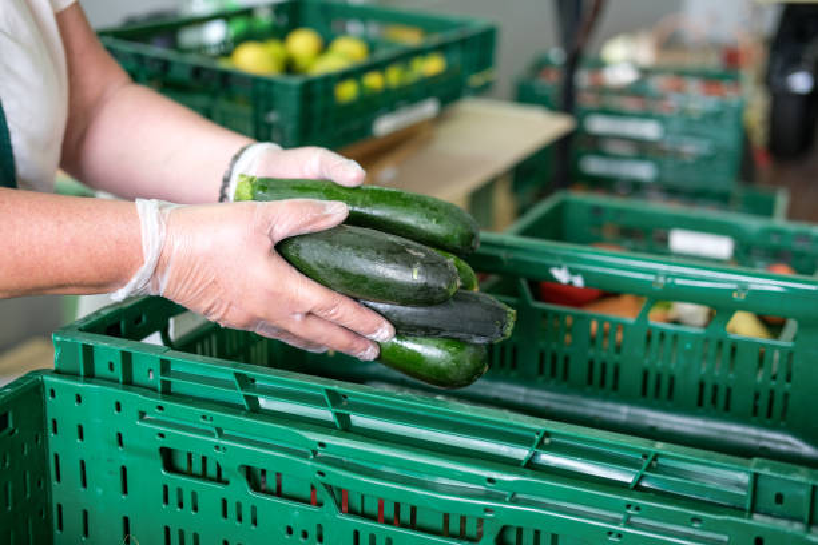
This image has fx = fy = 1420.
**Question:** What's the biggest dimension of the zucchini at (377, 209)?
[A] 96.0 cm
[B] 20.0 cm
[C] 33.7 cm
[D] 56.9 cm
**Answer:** B

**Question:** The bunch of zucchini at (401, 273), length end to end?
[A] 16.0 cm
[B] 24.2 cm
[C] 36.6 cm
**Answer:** B

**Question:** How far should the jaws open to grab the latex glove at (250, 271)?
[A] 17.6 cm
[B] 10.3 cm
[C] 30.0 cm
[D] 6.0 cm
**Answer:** B

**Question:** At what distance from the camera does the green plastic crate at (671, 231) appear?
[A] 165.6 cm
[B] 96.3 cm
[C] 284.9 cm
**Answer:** A

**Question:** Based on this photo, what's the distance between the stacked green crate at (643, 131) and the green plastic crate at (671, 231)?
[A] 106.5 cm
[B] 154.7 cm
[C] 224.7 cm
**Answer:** A

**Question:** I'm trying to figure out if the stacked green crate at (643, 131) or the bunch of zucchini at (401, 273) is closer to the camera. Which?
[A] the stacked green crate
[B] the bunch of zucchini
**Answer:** B

